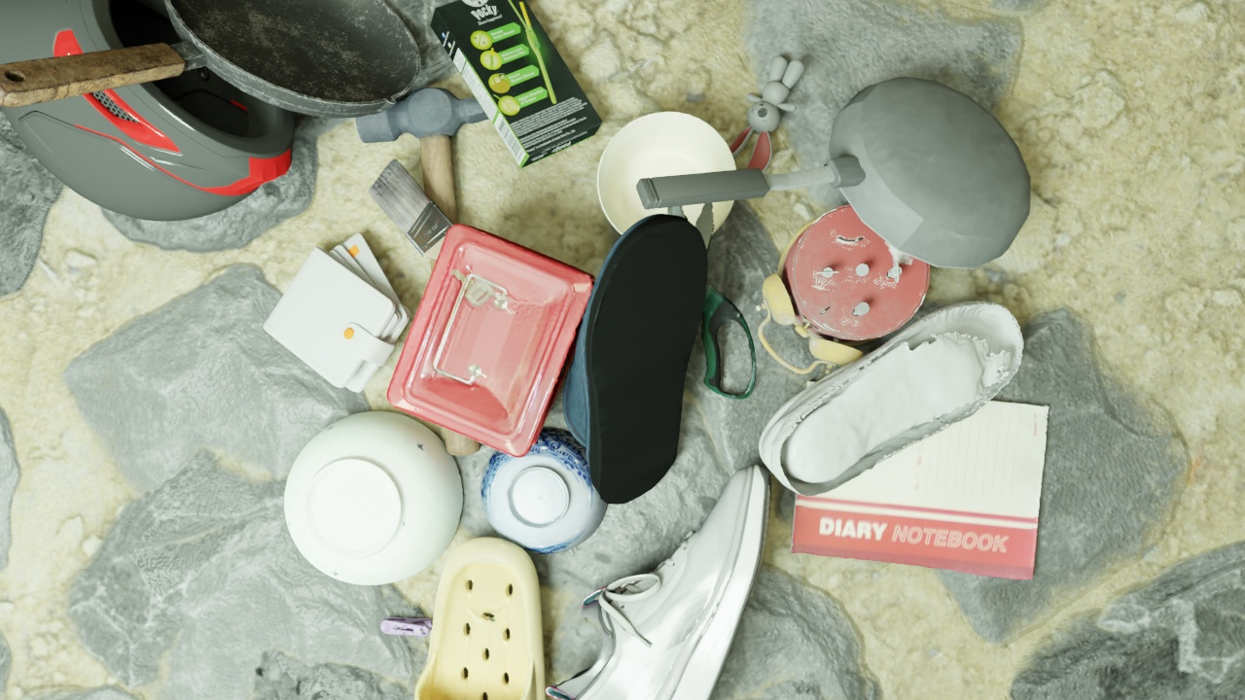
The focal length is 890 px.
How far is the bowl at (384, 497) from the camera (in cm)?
76.2
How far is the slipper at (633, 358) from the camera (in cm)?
71.0
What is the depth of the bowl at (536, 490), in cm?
76.8
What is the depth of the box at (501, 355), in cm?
72.4
